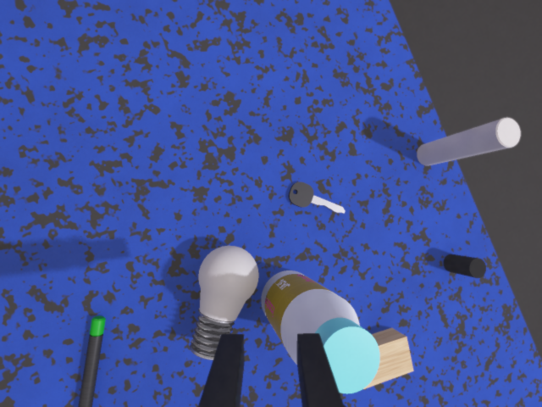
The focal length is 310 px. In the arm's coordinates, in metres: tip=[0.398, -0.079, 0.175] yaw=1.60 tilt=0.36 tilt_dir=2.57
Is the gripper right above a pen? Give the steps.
Pen: at (91, 361)
Where the gripper would land: (243, 293)
Gap right in the image ≈ -0.099 m
Gap up in the image ≈ -0.046 m
Image right, in the arm's axes = (cos(yaw), sin(yaw)) = (cos(1.60), sin(1.60)) = (-0.029, 1.000)
Image up, in the arm's axes = (-sin(yaw), cos(yaw)) = (-1.000, -0.029)
Move = gap right * image right + gap up * image up = -0.099 * (-0.029, 1.000) + (-0.046) * (-1.000, -0.029) = (0.049, -0.098) m
Goal = tip + move = (0.398, -0.079) + (0.049, -0.098) = (0.447, -0.177) m
Distance to move = sqrt(0.049^2 + (-0.098)^2) = 0.110 m
Lined up (within 0.02 m)? 0.110 >= 0.02, so no
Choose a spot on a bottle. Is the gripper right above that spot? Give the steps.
Bottle: at (325, 317)
Where the gripper would land: (243, 293)
Gap right in the image ≈ 0.035 m
Gap up in the image ≈ -0.001 m
Image right, in the arm's axes = (cos(yaw), sin(yaw)) = (cos(1.60), sin(1.60)) = (-0.029, 1.000)
Image up, in the arm's axes = (-sin(yaw), cos(yaw)) = (-1.000, -0.029)
Move = gap right * image right + gap up * image up = 0.035 * (-0.029, 1.000) + (-0.001) * (-1.000, -0.029) = (0.000, 0.035) m
Goal = tip + move = (0.398, -0.079) + (0.000, 0.035) = (0.398, -0.044) m
Distance to move = sqrt(0.000^2 + 0.035^2) = 0.035 m
Lined up (within 0.02 m)? 0.035 >= 0.02, so no
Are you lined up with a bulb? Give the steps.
Bulb: at (222, 296)
Where the gripper would land: (243, 293)
Gap right in the image ≈ -0.014 m
Gap up in the image ≈ -0.001 m
Image right, in the arm's axes = (cos(yaw), sin(yaw)) = (cos(1.60), sin(1.60)) = (-0.029, 1.000)
Image up, in the arm's axes = (-sin(yaw), cos(yaw)) = (-1.000, -0.029)
Move = gap right * image right + gap up * image up = -0.014 * (-0.029, 1.000) + (-0.001) * (-1.000, -0.029) = (0.001, -0.014) m
Goal = tip + move = (0.398, -0.079) + (0.001, -0.014) = (0.399, -0.093) m
Distance to move = sqrt(0.001^2 + (-0.014)^2) = 0.014 m
Lined up (within 0.02 m)? 0.014 < 0.02, so yes
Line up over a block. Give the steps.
Block: at (391, 356)
Where the gripper would land: (243, 293)
Gap right in the image ≈ 0.118 m
Gap up in the image ≈ -0.061 m
Image right, in the arm's axes = (cos(yaw), sin(yaw)) = (cos(1.60), sin(1.60)) = (-0.029, 1.000)
Image up, in the arm's axes = (-sin(yaw), cos(yaw)) = (-1.000, -0.029)
Move = gap right * image right + gap up * image up = 0.118 * (-0.029, 1.000) + (-0.061) * (-1.000, -0.029) = (0.058, 0.120) m
Goal = tip + move = (0.398, -0.079) + (0.058, 0.120) = (0.456, 0.041) m
Distance to move = sqrt(0.058^2 + 0.120^2) = 0.133 m
Lined up already (within 0.02 m)? 0.133 >= 0.02, so no
